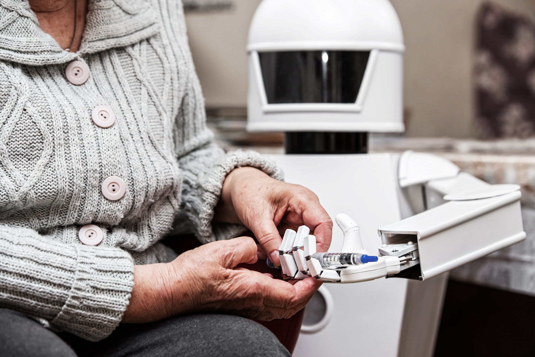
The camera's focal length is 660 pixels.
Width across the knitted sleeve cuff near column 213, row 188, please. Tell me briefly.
Approximately 10.7 cm.
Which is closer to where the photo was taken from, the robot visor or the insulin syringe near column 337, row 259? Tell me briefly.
The insulin syringe.
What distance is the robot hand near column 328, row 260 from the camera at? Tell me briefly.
59.2 cm.
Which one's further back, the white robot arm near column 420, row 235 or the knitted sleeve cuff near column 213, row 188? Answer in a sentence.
The knitted sleeve cuff is further.
